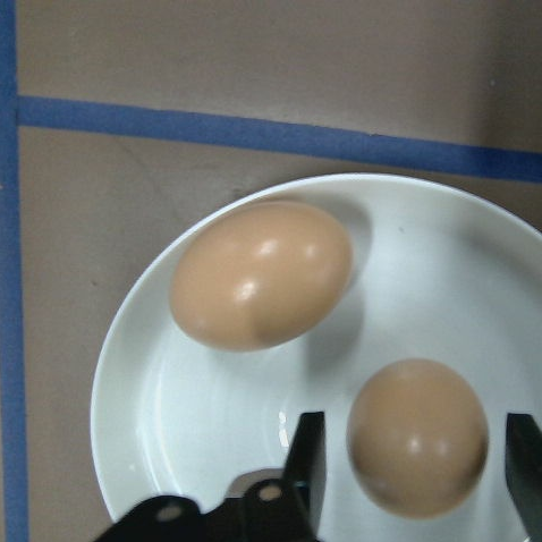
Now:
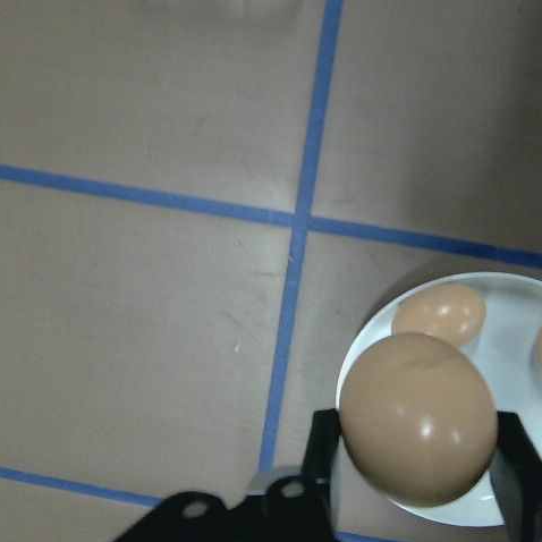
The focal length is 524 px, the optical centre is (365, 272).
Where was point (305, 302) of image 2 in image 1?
[32, 265]
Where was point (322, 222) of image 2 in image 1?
[43, 109]
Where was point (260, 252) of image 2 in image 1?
out of view
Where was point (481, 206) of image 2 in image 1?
[334, 58]
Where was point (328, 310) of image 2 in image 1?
[76, 278]
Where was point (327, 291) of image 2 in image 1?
[69, 243]
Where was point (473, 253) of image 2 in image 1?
[329, 151]
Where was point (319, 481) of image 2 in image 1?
on the gripper
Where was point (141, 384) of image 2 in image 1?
out of view
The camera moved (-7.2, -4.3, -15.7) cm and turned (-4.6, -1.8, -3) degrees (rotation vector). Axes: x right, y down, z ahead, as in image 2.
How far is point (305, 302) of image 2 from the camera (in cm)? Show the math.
Match in image 1: (32, 265)
Lens distortion: small
Corrected for the turn = (32, 265) rotated by (4.6, 1.8, 3) degrees = (55, 207)
Parallax in x = 55 - 305 = -250 px
Pixels from centre = 55 - 365 = -310 px
Depth = (focal length × move right - pixels from centre × move ahead) / parallax = (524 × (-7.2) - (-310) × (-15.7)) / (-250) = (-3772.8 - 4867) / (-250) = -8639.8 / (-250) = 34.6 cm
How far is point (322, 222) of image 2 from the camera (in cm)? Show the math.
Match in image 1: (43, 109)
Lens distortion: small
Corrected for the turn = (43, 109) rotated by (4.6, 1.8, 3) degrees = (66, 49)
Parallax in x = 66 - 322 = -256 px
Pixels from centre = 66 - 365 = -299 px
Depth = (focal length × move right - pixels from centre × move ahead) / parallax = (524 × (-7.2) - (-299) × (-15.7)) / (-256) = (-3772.8 - 4694.3) / (-256) = -8467.1 / (-256) = 33.1 cm
